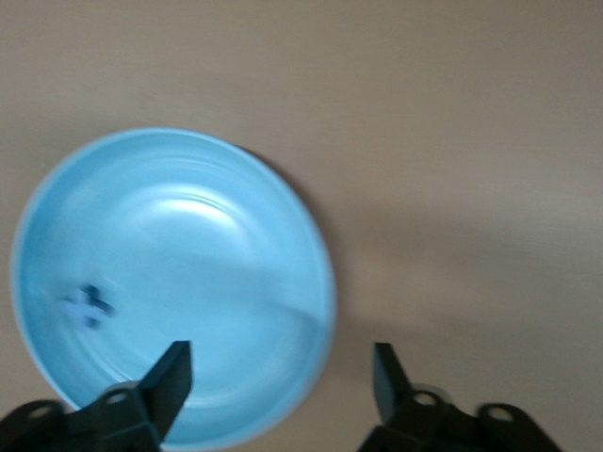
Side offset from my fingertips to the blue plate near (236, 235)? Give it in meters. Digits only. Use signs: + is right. -0.032
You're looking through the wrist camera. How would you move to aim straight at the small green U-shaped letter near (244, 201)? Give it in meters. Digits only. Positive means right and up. not found
